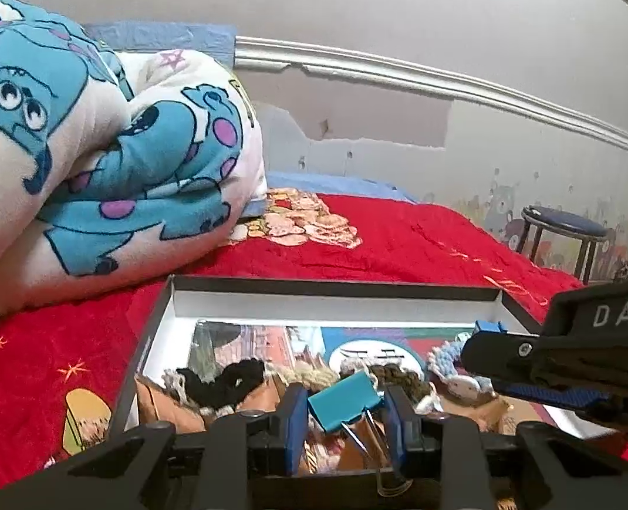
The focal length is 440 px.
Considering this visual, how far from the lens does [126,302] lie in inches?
15.39

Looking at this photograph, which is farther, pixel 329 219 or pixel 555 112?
pixel 555 112

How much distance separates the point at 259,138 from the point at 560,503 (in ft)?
1.831

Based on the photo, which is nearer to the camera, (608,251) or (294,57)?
(294,57)

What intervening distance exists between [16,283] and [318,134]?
3.471 ft

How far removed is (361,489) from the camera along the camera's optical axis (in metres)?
0.187

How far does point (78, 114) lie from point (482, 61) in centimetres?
139.0

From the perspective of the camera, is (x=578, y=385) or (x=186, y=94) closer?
(x=578, y=385)

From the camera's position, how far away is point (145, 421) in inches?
7.99

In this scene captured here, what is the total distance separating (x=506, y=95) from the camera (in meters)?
1.412

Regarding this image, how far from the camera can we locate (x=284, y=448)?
0.092 meters

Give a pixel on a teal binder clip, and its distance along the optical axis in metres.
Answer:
[345,399], 0.148 metres

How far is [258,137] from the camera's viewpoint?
56.5 centimetres

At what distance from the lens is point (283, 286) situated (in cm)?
38.1

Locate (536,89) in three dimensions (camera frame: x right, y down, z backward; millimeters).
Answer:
(838, -655, -1439)

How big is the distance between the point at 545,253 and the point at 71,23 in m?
1.837

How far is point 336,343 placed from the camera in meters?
0.351

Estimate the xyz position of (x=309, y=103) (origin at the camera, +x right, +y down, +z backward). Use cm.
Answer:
(-1.9, -44.6, -123.4)
